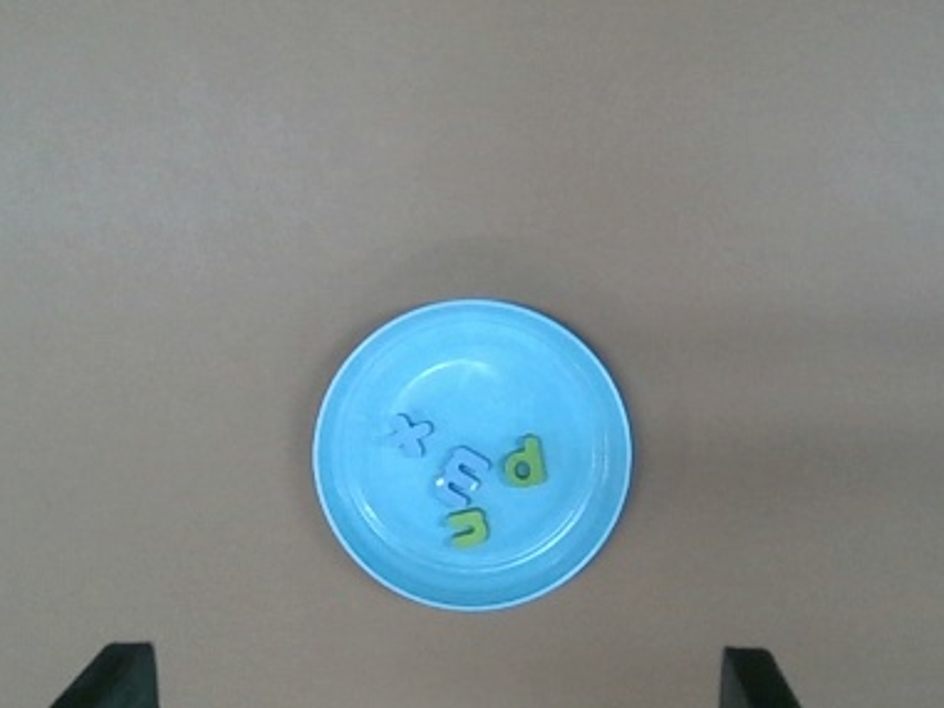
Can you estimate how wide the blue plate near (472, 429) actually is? 20.0 cm
